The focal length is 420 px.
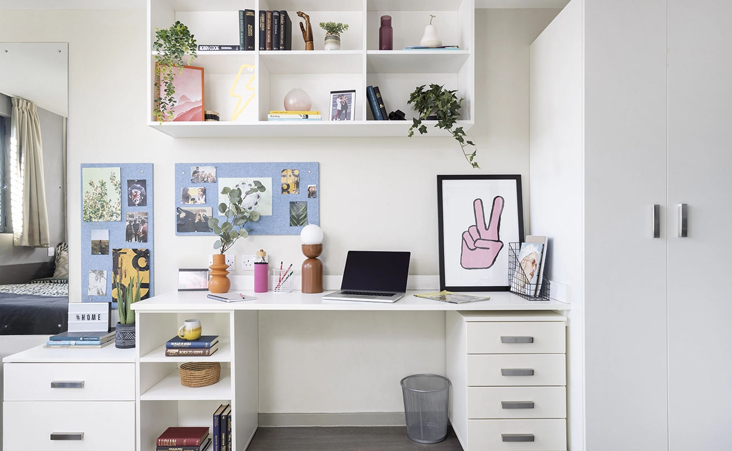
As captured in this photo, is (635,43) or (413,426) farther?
(413,426)

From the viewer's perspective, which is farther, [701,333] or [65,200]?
[65,200]

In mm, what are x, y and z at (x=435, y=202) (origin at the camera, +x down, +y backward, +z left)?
(-138, -2465, -409)

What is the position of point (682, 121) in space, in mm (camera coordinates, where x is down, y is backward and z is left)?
(-453, -1827, -1380)

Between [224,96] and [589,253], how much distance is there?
2094mm

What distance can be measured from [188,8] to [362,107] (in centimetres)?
118

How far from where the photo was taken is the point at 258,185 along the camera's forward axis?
7.77ft

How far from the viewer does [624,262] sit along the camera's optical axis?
182 cm

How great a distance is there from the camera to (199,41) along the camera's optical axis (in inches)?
95.8

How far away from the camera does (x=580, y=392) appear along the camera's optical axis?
1852mm

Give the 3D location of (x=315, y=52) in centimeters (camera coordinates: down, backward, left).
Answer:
(-88, -213, 26)

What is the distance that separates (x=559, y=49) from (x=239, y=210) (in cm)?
185

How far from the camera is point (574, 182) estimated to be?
190 centimetres

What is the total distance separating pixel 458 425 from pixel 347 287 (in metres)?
0.91

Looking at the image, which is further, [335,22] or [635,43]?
[335,22]

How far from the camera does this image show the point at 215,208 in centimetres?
246

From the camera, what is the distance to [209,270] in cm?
239

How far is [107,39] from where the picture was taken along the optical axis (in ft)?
8.02

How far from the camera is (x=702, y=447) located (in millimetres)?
1828

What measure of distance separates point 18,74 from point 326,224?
6.47ft

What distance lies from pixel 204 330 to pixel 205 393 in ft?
1.68
